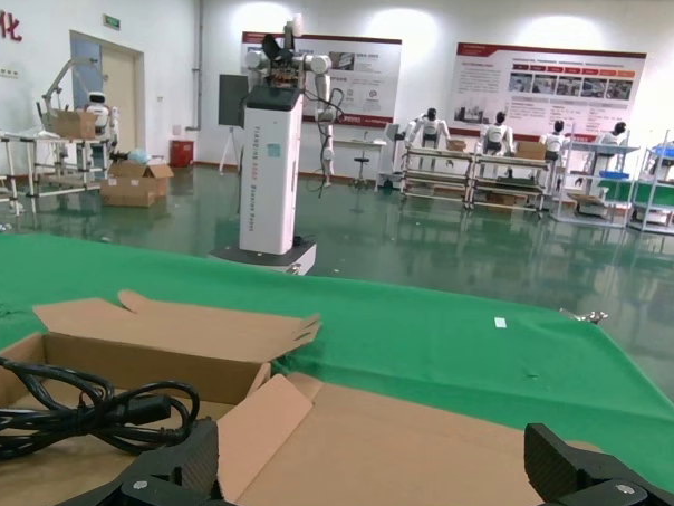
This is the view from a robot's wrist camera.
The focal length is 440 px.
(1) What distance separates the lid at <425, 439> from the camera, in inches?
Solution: About 16.0 in
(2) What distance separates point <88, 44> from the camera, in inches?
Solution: About 214.2 in
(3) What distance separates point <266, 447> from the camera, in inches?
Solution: About 13.8 in
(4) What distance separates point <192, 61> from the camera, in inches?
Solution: About 273.8 in
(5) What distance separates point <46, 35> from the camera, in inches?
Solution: About 194.4 in
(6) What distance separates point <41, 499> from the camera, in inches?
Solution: About 12.5 in
